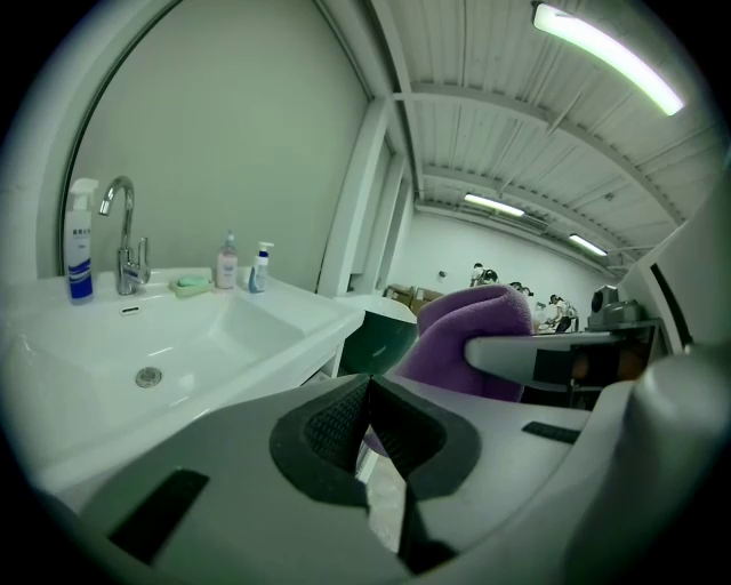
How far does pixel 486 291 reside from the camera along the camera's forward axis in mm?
124

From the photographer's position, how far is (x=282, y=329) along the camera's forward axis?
39.1 centimetres

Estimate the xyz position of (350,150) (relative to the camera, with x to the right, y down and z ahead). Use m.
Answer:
(-0.149, -1.199, 1.229)

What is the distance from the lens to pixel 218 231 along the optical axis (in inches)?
22.60

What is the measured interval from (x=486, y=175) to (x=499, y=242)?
73.42 inches

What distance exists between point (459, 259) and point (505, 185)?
2.04 m

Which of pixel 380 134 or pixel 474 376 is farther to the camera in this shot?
pixel 380 134

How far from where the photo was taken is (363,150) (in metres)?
1.26

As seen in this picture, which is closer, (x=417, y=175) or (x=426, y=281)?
(x=417, y=175)

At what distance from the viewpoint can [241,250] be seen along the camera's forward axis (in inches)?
28.12

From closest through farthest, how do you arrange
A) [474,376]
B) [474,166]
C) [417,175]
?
1. [474,376]
2. [474,166]
3. [417,175]

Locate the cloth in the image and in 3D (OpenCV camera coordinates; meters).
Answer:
[465,331], at (0.077, 0.033, 0.124)

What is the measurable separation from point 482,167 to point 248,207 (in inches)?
127.52

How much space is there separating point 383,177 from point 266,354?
2423 millimetres

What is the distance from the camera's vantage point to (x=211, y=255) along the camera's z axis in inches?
22.74

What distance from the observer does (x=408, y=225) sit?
3.75 meters

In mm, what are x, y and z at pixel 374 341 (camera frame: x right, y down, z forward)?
(44, 341, 1132)

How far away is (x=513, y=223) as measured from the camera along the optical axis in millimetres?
3011
